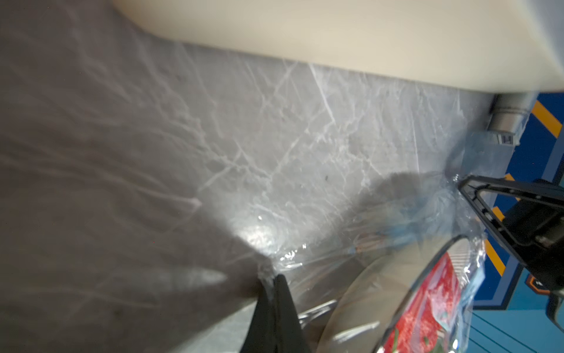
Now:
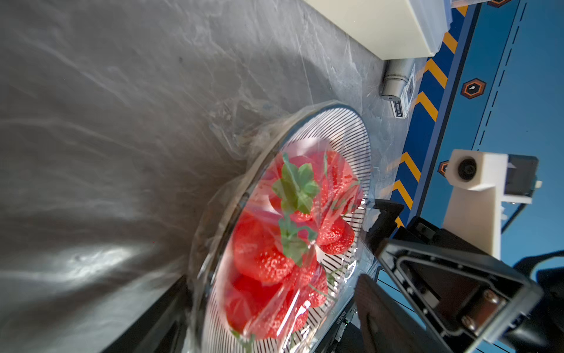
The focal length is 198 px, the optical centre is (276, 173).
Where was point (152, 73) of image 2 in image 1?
[311, 195]
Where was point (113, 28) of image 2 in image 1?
[295, 175]
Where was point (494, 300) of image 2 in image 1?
out of view
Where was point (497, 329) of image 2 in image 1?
out of view
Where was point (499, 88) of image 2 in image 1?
out of view
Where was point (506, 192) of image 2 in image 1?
out of view
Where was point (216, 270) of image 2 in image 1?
out of view
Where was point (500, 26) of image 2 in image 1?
out of view
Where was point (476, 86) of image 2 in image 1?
out of view
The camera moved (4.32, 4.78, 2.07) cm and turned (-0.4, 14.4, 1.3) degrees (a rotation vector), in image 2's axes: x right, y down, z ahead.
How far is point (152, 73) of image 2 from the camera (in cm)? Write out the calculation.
Match in image 1: (311, 195)
Lens distortion: small, but non-square pixels can throw off triangulation
Depth ≈ 8.1 cm
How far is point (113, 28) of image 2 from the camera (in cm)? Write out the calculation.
Match in image 1: (295, 175)
Lens distortion: small, but non-square pixels can throw off triangulation
Depth ≈ 6.9 cm
